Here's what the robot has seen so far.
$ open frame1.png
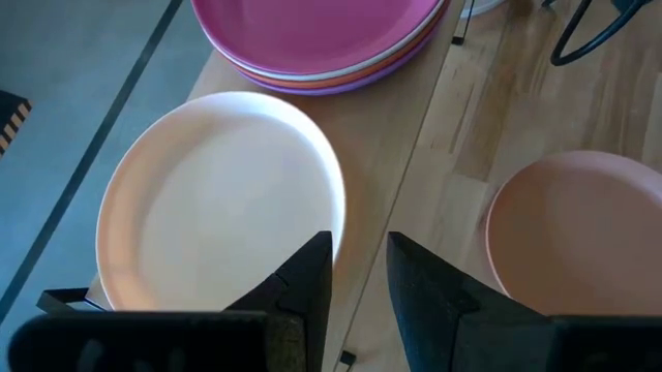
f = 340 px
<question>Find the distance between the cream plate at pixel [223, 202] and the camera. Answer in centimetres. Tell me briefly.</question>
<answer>Somewhere near 25.1 cm.</answer>
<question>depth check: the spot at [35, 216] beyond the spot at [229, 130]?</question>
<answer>Yes</answer>
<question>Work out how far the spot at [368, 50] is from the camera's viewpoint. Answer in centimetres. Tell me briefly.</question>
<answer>Maybe 22.4 cm.</answer>
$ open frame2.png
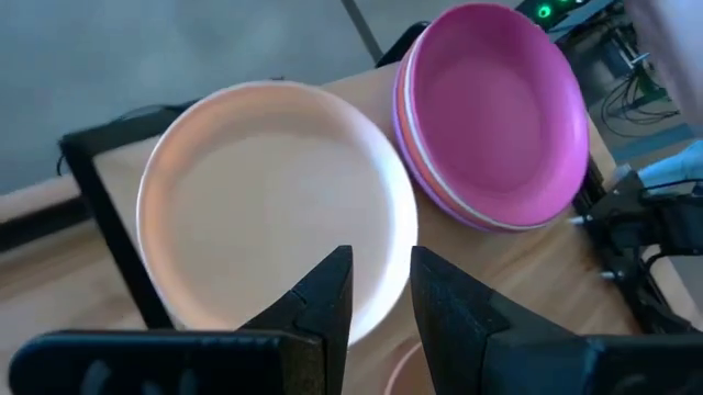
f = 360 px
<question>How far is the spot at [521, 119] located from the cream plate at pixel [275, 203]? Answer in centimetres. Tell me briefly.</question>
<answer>About 24.7 cm, straight-line.</answer>
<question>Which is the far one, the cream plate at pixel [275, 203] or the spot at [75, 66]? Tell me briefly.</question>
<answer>Probably the spot at [75, 66].</answer>
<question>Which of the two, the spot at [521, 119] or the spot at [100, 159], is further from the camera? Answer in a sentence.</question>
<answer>The more distant is the spot at [521, 119].</answer>
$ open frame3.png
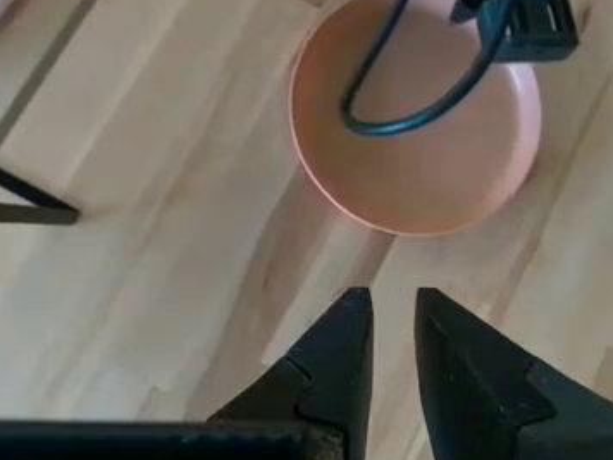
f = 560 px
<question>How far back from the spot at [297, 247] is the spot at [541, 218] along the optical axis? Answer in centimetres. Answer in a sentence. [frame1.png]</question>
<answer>The gap is 10.9 cm.</answer>
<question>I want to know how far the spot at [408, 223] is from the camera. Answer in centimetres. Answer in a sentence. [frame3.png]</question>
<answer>The depth is 40.4 cm.</answer>
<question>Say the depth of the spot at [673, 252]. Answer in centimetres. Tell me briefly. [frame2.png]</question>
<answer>Approximately 52.2 cm.</answer>
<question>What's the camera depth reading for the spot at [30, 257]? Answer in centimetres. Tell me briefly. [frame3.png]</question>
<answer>40.0 cm or so.</answer>
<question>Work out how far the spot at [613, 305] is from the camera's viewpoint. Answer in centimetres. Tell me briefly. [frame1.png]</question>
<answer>Roughly 30.6 cm.</answer>
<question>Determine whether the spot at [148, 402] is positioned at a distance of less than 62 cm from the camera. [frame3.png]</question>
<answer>Yes</answer>
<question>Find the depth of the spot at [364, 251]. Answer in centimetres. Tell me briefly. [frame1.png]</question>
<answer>22.2 cm from the camera.</answer>
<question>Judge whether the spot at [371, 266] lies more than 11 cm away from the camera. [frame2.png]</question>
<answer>Yes</answer>
